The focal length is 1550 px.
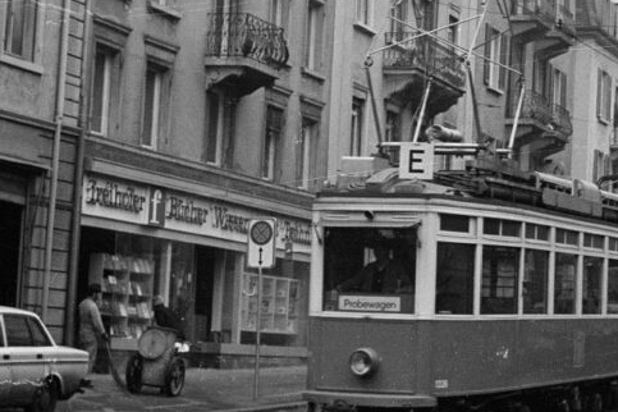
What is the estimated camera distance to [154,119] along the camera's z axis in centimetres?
3024

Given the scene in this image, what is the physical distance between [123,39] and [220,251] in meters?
6.19

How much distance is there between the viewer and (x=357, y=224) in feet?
57.3

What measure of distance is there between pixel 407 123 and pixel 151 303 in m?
13.2

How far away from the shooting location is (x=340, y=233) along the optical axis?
1759 cm

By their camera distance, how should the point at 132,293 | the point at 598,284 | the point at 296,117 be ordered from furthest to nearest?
the point at 296,117 → the point at 132,293 → the point at 598,284

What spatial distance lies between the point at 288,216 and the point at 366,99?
4.84m

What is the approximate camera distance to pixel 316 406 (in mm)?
18011

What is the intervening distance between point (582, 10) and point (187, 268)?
93.2 feet

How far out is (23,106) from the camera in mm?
26071

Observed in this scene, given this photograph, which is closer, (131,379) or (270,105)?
(131,379)

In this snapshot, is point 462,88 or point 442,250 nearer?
point 442,250

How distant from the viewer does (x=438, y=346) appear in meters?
17.0

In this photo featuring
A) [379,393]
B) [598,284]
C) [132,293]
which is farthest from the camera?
[132,293]

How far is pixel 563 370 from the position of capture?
20398 mm

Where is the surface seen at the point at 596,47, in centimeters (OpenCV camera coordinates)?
(1073, -589, 5717)

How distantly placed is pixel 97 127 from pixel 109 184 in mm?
1077

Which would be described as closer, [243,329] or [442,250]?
[442,250]

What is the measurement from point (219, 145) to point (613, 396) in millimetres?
11823

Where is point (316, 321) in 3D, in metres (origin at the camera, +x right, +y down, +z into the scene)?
(0.09, 1.29, 17.40)

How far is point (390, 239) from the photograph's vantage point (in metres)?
17.4

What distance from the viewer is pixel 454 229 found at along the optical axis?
57.1 ft

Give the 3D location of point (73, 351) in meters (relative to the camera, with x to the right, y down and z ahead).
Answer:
(-3.09, 1.91, 20.71)
